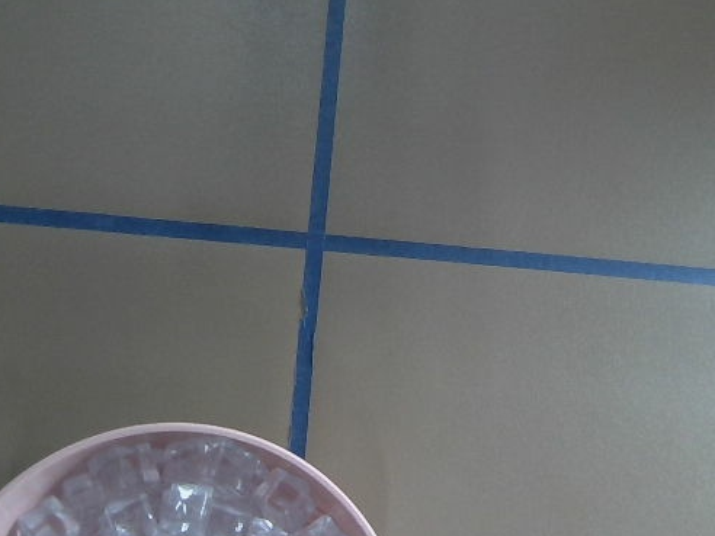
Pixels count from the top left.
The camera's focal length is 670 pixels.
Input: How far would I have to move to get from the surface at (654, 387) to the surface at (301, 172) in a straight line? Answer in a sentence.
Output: The distance from the surface at (654, 387) to the surface at (301, 172) is 247 millimetres.
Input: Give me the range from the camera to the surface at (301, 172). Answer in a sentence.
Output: By my estimate, the surface at (301, 172) is 397 millimetres from the camera.
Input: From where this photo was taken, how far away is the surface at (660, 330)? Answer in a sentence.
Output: In this image, the depth of the surface at (660, 330) is roughly 413 millimetres.
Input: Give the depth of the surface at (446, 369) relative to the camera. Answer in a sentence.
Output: The distance from the camera to the surface at (446, 369) comes out to 395 millimetres.
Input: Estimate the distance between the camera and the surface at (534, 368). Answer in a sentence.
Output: The distance from the camera to the surface at (534, 368) is 401 millimetres.
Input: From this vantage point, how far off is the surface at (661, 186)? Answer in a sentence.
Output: By my estimate, the surface at (661, 186) is 422 millimetres from the camera.
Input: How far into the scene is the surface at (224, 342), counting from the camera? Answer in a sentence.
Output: Seen from the camera, the surface at (224, 342) lies at a depth of 382 millimetres.
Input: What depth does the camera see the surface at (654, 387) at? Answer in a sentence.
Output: Looking through the camera, the surface at (654, 387) is about 409 millimetres away.
